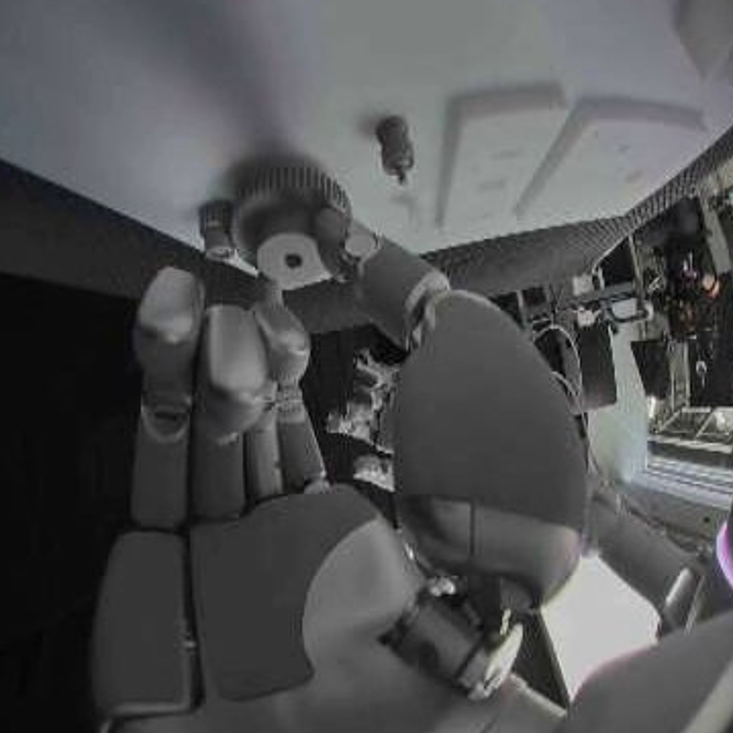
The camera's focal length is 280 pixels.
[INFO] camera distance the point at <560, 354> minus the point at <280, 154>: 92.4 cm
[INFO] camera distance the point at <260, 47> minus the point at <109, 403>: -33.5 cm
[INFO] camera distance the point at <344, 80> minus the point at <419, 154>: -4.3 cm
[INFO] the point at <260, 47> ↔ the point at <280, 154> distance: 4.5 cm
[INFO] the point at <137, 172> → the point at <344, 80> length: 9.0 cm
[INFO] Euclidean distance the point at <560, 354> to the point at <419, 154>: 120.9 cm
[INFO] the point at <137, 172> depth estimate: 7.6 cm
